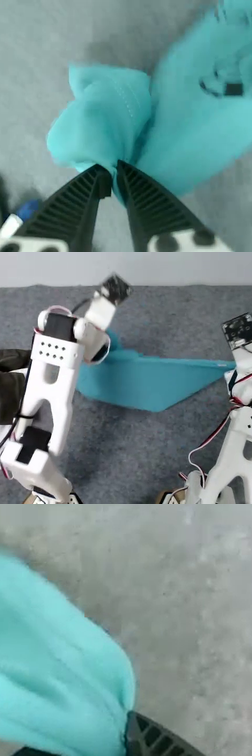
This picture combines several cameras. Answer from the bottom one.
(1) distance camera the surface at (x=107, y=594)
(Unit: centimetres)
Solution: 28.6 cm
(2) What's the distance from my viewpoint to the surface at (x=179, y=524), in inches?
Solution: 12.4 in
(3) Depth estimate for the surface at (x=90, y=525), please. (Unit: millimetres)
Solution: 289 mm
